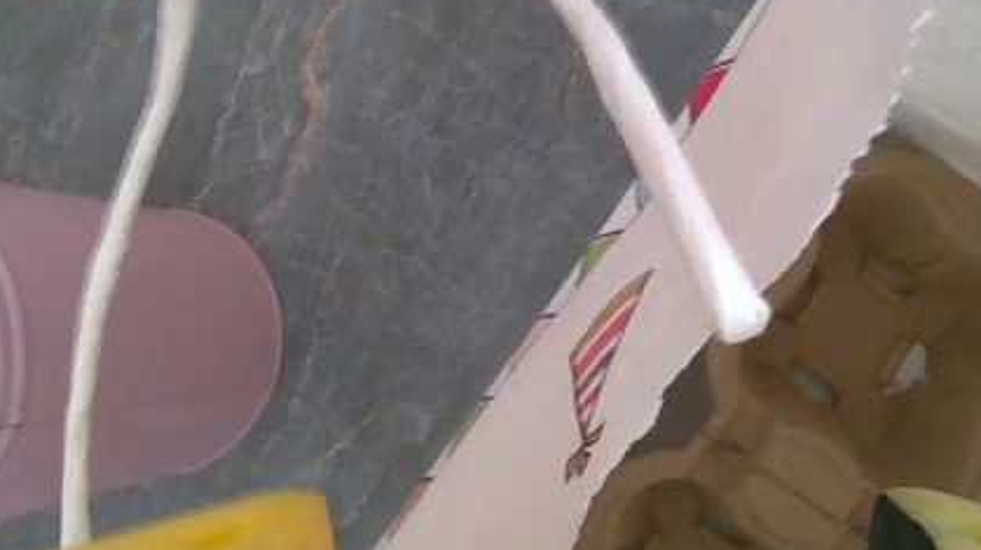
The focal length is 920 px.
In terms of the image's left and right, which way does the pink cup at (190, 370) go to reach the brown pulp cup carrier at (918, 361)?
Right.
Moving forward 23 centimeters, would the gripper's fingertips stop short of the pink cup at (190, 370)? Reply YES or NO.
NO.
